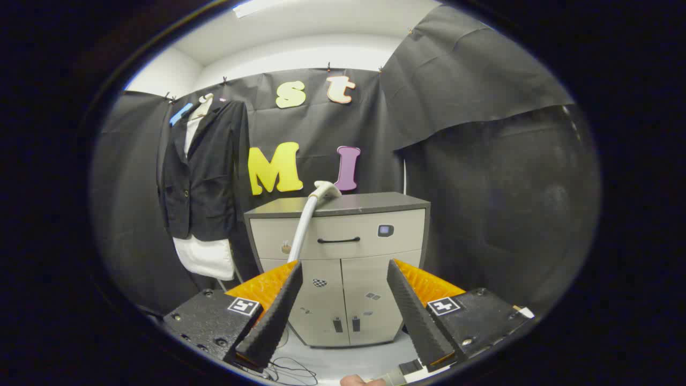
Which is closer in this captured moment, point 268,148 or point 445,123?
point 445,123

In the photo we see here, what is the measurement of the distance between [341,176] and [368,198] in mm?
445

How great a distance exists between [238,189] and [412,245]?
1.957 ft

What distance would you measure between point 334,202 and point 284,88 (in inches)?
38.02

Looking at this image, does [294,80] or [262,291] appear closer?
[262,291]

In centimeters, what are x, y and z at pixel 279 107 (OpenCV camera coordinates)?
(-42.1, -61.8, 87.0)

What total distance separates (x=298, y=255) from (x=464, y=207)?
0.56 meters

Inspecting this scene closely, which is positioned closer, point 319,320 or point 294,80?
point 319,320

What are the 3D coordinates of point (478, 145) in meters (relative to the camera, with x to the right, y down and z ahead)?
(0.419, -0.183, 0.413)

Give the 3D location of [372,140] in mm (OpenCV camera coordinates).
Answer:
(151, -384, 999)

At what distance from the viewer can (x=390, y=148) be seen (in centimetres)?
98.8

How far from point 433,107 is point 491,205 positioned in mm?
457

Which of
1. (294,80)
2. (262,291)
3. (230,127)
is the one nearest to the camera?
(262,291)

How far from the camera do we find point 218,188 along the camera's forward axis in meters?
0.45

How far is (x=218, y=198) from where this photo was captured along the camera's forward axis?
44.8 cm

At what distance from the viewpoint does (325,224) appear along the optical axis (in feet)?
1.45

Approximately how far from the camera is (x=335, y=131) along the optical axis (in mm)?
962

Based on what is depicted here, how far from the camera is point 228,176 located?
480 millimetres

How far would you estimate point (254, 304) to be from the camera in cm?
6.4

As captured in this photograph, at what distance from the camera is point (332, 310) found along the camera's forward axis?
48.9cm

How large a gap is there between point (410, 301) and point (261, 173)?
0.97 m

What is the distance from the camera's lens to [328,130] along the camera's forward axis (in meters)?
0.95

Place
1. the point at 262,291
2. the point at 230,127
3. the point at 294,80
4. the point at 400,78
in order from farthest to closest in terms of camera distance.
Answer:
1. the point at 294,80
2. the point at 400,78
3. the point at 230,127
4. the point at 262,291
